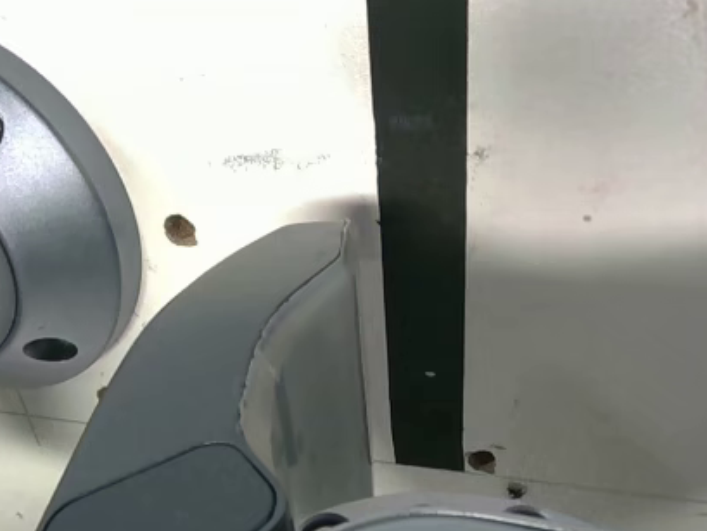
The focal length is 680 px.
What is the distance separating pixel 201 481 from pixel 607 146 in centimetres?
10.8

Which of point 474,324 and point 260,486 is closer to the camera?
point 260,486

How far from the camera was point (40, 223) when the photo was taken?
0.160 meters

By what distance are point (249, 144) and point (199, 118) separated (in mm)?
13

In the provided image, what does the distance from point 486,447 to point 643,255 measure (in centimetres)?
7.0

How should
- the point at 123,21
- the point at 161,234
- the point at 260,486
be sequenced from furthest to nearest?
1. the point at 161,234
2. the point at 123,21
3. the point at 260,486

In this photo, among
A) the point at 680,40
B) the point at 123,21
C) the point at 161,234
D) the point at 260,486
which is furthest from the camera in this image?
the point at 161,234

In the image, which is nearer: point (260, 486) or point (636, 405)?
point (260, 486)

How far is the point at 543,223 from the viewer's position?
0.493 feet

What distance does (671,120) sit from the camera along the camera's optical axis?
0.134 m

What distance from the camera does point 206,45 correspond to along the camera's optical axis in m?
0.148

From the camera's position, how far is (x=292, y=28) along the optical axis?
0.465 ft

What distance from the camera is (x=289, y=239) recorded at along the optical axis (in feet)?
0.375

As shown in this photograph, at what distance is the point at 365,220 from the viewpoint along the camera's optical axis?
0.524 ft

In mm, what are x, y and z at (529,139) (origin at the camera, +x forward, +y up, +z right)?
(142, 26, 37)

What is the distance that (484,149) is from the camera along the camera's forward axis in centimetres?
14.5

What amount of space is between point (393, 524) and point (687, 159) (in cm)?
10.9

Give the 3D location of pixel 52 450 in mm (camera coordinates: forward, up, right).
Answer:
(229, -64, -104)

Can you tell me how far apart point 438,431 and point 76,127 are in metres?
0.122

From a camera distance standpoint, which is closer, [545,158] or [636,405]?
[545,158]

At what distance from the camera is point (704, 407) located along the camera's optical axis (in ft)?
0.537

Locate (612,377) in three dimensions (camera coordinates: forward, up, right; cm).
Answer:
(16.5, -2.8, 6.4)

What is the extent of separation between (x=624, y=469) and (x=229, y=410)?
0.138 metres
